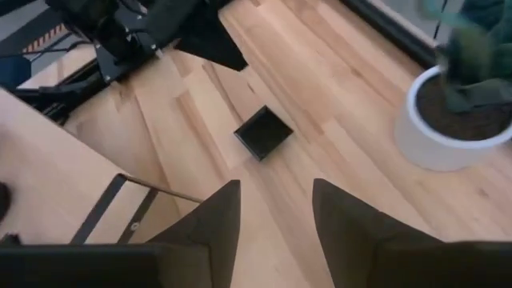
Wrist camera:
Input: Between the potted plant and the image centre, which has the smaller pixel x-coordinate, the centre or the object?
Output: the centre
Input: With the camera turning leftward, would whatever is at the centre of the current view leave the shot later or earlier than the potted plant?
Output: later
